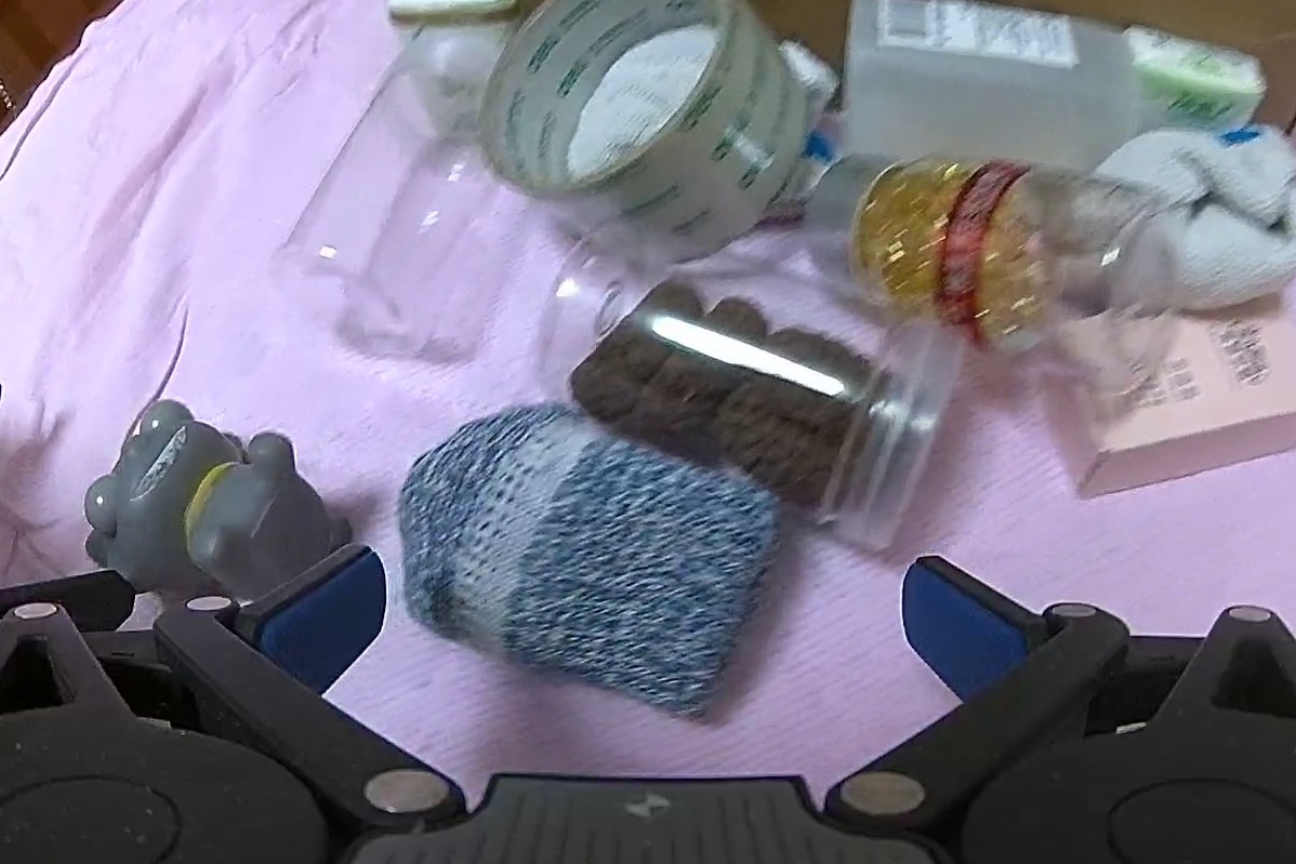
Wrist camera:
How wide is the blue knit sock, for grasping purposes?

~5.3 cm

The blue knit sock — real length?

~7.7 cm

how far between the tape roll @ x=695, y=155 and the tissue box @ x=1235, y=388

~15.1 cm

